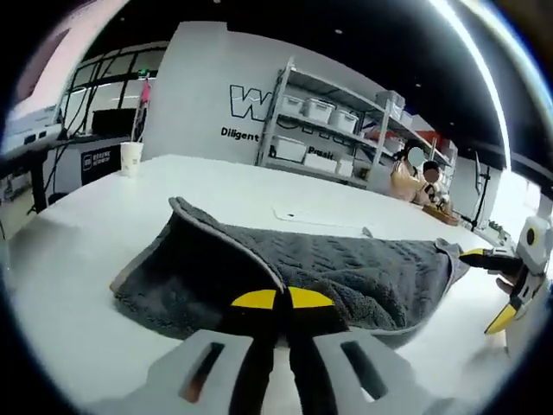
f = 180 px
Need the farther of the spot at (238, 154) and the paper cup @ (130, 159) from the camera.

the spot at (238, 154)

what is distance of the spot at (414, 240) to the camera

36.9 centimeters

Looking at this photo, what's the depth of the white table @ (225, 186)?

44.4 centimeters

Which is closer: the grey towel @ (346, 272), the spot at (157, 325)?

the spot at (157, 325)

Which one is more distant from the lens: the spot at (357, 102) or the spot at (232, 309)?

the spot at (357, 102)

